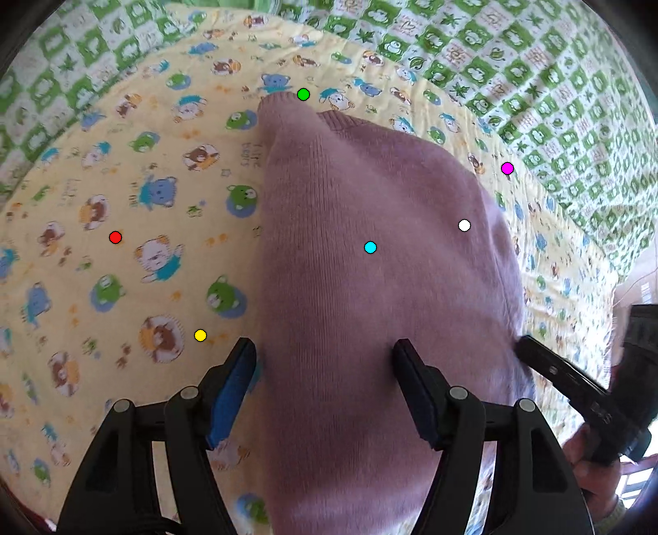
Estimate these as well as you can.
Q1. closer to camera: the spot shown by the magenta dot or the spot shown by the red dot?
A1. spot shown by the red dot

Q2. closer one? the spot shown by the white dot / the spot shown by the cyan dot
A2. spot shown by the cyan dot

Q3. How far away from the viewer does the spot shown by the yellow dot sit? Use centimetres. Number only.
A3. 13.5

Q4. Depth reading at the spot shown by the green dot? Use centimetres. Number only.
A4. 18.7

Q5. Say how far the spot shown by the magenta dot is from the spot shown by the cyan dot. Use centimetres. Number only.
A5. 36.5

